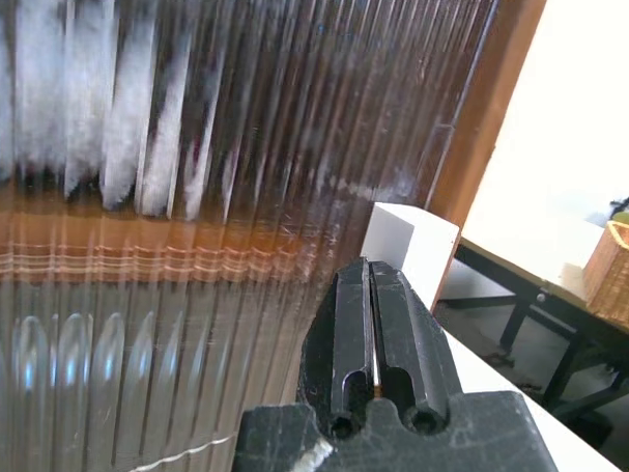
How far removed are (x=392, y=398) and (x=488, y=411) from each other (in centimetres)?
1.6

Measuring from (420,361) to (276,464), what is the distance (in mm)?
30

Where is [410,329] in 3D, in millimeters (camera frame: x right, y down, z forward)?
(19, 18, 78)

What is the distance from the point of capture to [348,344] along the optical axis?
7.6 centimetres

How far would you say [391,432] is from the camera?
6.1cm

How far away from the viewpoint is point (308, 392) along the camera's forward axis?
2.79 inches

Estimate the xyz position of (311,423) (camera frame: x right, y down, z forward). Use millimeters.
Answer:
(0, 29, 62)

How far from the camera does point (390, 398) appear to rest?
72 millimetres

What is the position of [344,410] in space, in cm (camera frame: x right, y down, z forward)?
(0.5, 2.9, 6.7)

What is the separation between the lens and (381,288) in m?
0.091

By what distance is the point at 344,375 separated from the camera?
0.071 meters

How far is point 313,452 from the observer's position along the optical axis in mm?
58

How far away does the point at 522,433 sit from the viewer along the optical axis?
6.1cm

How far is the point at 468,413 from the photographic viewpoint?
6.4 cm
